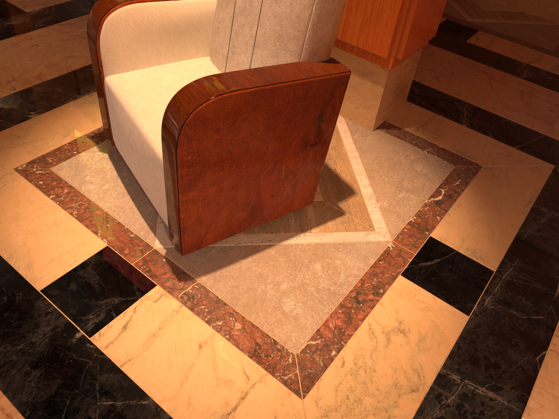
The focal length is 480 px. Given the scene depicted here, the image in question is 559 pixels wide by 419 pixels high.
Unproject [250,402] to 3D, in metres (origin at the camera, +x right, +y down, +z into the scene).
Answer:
(-0.08, 0.55, 1.25)

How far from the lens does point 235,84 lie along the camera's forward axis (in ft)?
4.13

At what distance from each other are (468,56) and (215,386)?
2486 mm

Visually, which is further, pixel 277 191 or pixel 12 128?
pixel 12 128

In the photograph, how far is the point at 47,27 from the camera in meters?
2.68

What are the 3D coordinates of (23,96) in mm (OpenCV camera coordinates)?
(-1146, -421, 2168)

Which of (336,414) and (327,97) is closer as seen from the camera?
(336,414)

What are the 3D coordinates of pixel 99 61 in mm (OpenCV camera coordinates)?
(-616, -438, 1651)

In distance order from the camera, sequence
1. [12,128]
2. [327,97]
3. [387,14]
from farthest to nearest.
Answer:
[12,128], [387,14], [327,97]

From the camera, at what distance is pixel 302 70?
4.54ft

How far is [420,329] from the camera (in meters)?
1.46

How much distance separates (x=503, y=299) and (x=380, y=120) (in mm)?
991

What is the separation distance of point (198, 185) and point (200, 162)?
0.08 metres

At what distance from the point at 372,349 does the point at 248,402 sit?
1.27 ft

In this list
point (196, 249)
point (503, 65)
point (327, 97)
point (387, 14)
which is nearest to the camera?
point (327, 97)

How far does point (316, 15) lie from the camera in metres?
1.35

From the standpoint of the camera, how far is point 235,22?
160cm

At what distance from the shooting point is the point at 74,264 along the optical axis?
152 centimetres

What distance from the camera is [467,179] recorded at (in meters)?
2.03

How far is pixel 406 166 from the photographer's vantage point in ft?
6.73

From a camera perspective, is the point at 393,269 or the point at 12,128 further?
the point at 12,128

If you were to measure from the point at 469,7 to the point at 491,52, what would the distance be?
734 millimetres

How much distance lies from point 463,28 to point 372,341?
257 cm
